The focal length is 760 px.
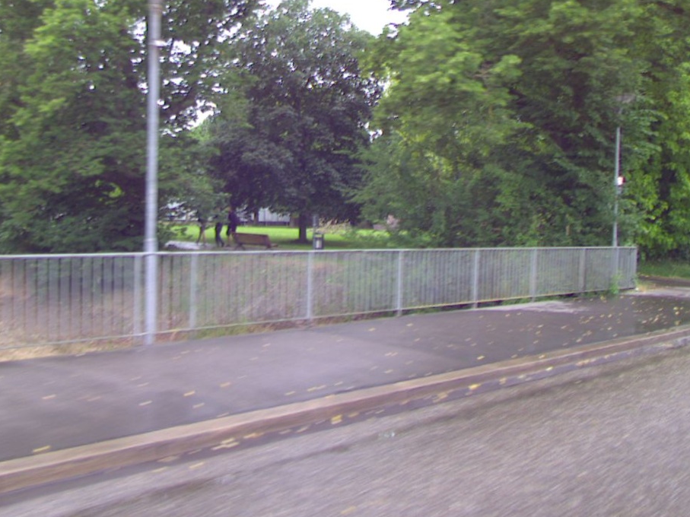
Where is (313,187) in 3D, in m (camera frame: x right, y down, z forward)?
(-1.56, -3.19, 35.20)

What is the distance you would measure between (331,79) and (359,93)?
3.99 metres

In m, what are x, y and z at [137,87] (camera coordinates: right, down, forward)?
(-7.16, -5.67, 25.13)

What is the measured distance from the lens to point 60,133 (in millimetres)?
21367

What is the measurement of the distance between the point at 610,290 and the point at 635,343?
7214mm

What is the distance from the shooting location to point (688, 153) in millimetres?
24717

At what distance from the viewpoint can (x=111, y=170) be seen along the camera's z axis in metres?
26.8

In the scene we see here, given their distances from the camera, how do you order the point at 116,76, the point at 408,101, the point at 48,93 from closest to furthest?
the point at 408,101, the point at 48,93, the point at 116,76

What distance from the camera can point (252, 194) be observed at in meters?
37.9

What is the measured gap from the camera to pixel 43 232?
25720mm

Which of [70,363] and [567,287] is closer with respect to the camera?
[567,287]

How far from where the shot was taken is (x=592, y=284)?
54.1 feet

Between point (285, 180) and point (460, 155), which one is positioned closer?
point (460, 155)

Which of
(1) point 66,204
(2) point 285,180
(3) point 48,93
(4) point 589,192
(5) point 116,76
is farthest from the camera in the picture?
(2) point 285,180

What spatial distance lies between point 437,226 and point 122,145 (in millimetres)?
9636

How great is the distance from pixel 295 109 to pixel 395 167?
54.6ft

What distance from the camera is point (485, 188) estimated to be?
1993 cm

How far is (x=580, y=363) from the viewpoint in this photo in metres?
9.24

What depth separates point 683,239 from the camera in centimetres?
2600

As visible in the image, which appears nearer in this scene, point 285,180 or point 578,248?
point 578,248

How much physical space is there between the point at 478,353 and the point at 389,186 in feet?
39.1

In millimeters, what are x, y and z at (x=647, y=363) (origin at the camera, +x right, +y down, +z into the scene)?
(3373, 1139, 9171)

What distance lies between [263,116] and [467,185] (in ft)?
58.9
